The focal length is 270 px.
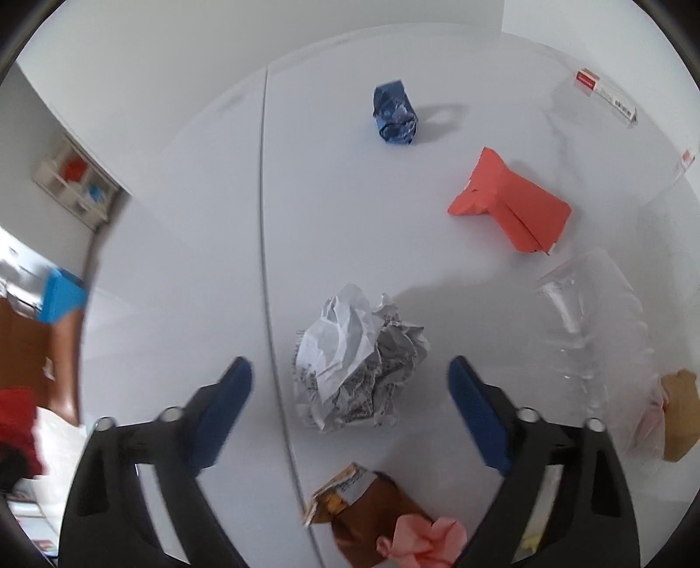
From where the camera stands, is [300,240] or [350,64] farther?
[350,64]

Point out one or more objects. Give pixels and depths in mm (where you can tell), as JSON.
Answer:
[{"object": "crumpled white printed paper ball", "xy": [357, 360], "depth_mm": 78}, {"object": "crumpled blue wrapper", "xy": [394, 116], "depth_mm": 181}, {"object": "brown snack wrapper", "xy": [363, 507], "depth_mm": 94}, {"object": "folded coral paper", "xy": [512, 201], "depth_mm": 133}, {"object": "clear plastic bag", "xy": [591, 314]}, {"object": "pink paper wad", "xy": [425, 540]}]

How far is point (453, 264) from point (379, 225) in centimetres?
5.2

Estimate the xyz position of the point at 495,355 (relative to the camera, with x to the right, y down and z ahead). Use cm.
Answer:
(8.0, 3.8, 12.9)

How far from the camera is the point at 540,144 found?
0.180 metres

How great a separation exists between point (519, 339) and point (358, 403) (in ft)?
0.340

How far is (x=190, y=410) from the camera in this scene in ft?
0.225

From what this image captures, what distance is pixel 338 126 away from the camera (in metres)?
0.210

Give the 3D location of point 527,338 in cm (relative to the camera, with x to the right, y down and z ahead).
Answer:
(10.2, 2.9, 12.9)

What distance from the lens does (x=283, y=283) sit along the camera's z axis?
0.161 m

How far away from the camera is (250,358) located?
0.147m

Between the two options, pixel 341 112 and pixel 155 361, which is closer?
pixel 155 361

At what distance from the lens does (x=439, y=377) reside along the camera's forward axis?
0.426 feet

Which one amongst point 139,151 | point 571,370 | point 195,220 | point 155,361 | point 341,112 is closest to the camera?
point 571,370

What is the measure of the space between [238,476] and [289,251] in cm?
14.6

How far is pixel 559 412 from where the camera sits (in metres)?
0.109

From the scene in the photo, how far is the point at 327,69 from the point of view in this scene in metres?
0.265

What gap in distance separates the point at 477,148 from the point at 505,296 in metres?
0.128
